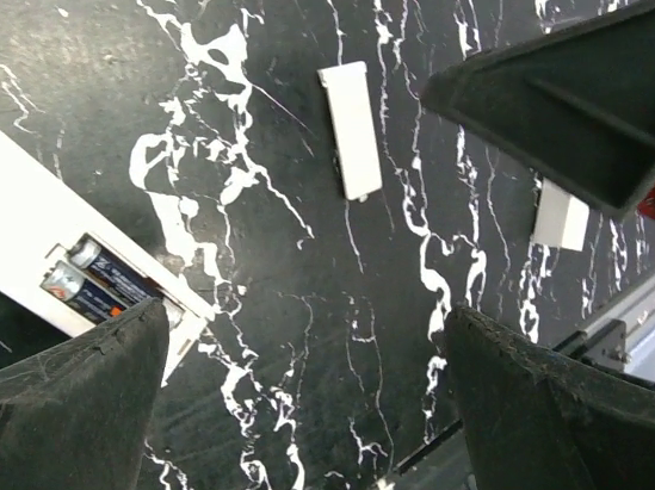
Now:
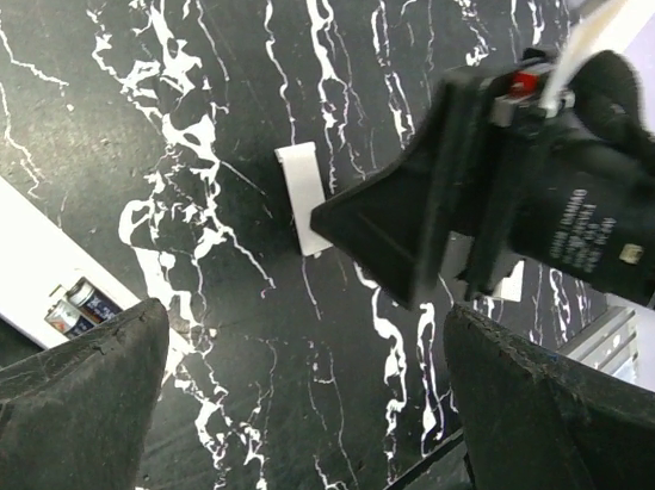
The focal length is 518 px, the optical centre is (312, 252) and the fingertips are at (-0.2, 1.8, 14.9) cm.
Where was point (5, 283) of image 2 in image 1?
out of view
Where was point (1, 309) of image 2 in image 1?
out of view
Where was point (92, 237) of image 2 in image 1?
[98, 180]
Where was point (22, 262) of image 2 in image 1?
[10, 219]
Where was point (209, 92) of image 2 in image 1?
out of view
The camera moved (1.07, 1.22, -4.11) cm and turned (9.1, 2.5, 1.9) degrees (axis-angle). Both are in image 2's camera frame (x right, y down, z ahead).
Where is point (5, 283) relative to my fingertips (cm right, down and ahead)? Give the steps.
Same point in image 1: out of view, so can't triangulate
Depth by eye ≈ 17.8 cm
Right of the camera ≈ -10.7 cm
Down from the camera ≈ 1.0 cm
Offset = (right, down, depth) − fingertips = (-10.7, 1.0, 17.8) − (-0.2, 1.8, 14.9) = (-10.5, -0.8, 2.9) cm
Between the fingers? no
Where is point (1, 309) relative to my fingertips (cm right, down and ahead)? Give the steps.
Same point in image 1: out of view, so can't triangulate
Depth by eye ≈ 17.7 cm
Right of the camera ≈ -10.8 cm
Down from the camera ≈ 2.0 cm
Offset = (right, down, depth) − fingertips = (-10.8, 2.0, 17.7) − (-0.2, 1.8, 14.9) = (-10.6, 0.2, 2.8) cm
Between the fingers? no
